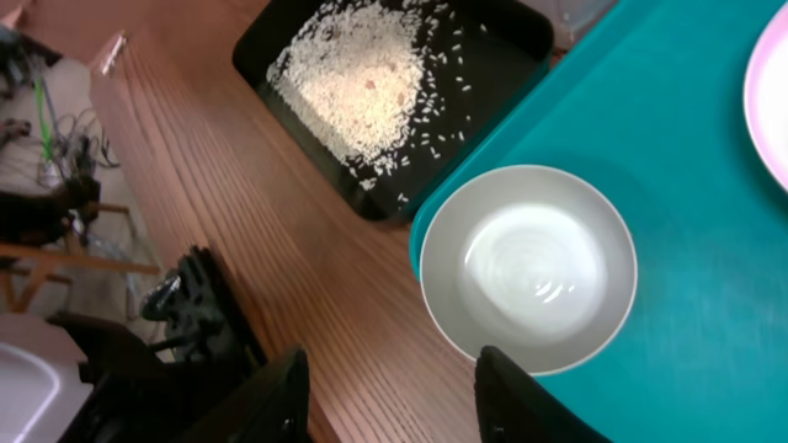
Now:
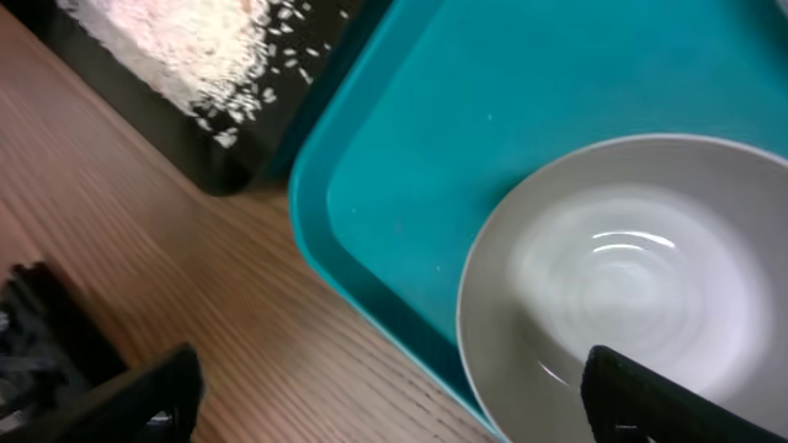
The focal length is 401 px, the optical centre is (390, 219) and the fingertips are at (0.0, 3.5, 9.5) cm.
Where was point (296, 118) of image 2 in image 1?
[431, 180]
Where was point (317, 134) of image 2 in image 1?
[438, 193]
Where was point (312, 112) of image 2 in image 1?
[440, 178]
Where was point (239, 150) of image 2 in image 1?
[375, 194]
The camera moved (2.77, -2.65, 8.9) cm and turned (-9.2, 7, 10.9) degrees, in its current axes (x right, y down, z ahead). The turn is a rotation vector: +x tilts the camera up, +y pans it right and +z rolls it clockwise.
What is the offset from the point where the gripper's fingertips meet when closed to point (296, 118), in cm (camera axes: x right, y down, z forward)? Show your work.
In image 1: (431, 180)
Lens distortion: small
Without the rotation = (431, 180) rotated by (9.2, -7, -10.9) degrees = (368, 111)
Disparity in x = 368 - 296 = 72 px
Pixels from centre = 368 - 390 = -22 px
Depth = (focal length * move right - pixels from centre * move ahead) / disparity = (401 * 2.77 - (-22) * 8.9) / 72 = (1110.77 - (-195.8)) / 72 = 1306.57 / 72 = 18.1 cm
Right of the camera = (x - centre x) * depth / focal length = (296 - 390) * 18.1 / 401 = -4.2 cm
Down from the camera = (y - centre y) * depth / focal length = (118 - 219) * 18.1 / 401 = -4.6 cm
From the fingertips = (right, down, depth) - fingertips = (-4.2, -4.6, 18.1) - (0.0, 3.5, 9.5) = (-4.2, -8.1, 8.6) cm
Between the fingers? no
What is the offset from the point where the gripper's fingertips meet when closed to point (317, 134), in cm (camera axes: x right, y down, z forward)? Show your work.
In image 1: (438, 193)
Lens distortion: small
Without the rotation = (438, 193) rotated by (9.2, -7, -10.9) degrees = (377, 124)
Disparity in x = 377 - 317 = 60 px
Pixels from centre = 377 - 390 = -13 px
Depth = (focal length * move right - pixels from centre * move ahead) / disparity = (401 * 2.77 - (-13) * 8.9) / 60 = (1110.77 - (-115.7)) / 60 = 1226.47 / 60 = 20.4 cm
Right of the camera = (x - centre x) * depth / focal length = (317 - 390) * 20.4 / 401 = -3.7 cm
Down from the camera = (y - centre y) * depth / focal length = (134 - 219) * 20.4 / 401 = -4.3 cm
From the fingertips = (right, down, depth) - fingertips = (-3.7, -4.3, 20.4) - (0.0, 3.5, 9.5) = (-3.7, -7.8, 10.9) cm
Between the fingers? no
